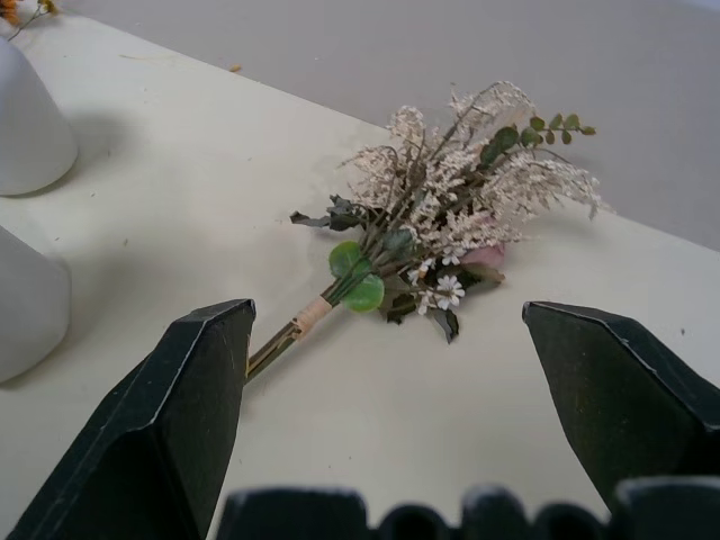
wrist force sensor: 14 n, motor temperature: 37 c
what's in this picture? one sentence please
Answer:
a small bouquet with pale sprigs, green leaves and little white flowers is lying on a white table, with two dark gripper jaws in front and parts of two white objects at the left.
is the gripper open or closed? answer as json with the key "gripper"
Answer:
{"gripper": "open"}
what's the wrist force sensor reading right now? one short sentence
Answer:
the wrist force sensor reads 14 n.
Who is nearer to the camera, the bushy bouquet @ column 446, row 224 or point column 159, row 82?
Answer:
bushy bouquet @ column 446, row 224
